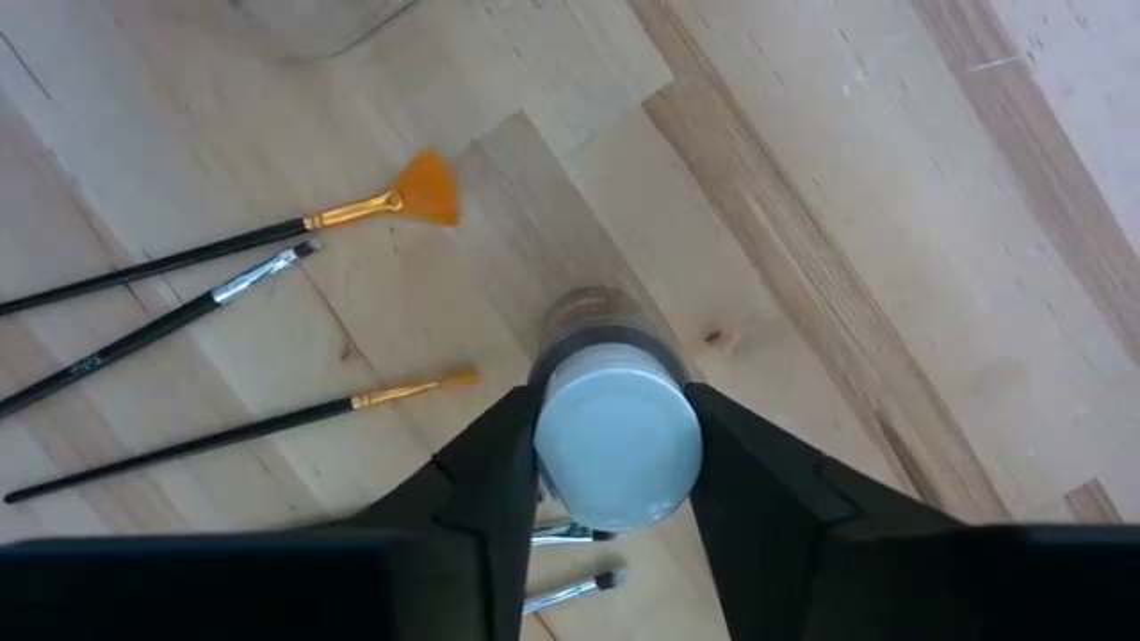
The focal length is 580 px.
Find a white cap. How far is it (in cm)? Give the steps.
Position in the image: (618, 428)
Edges: (547, 476), (685, 398)
Span in the image = √((685 - 547)² + (476 - 398)²) = 159 px
Real span ≈ 2.5 cm
Depth = focal length · real span / span in the image = 580 · 2.5 / 159 = 9.1 cm
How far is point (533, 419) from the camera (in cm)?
9.1
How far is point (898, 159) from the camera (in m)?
0.18
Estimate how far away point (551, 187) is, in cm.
18.2
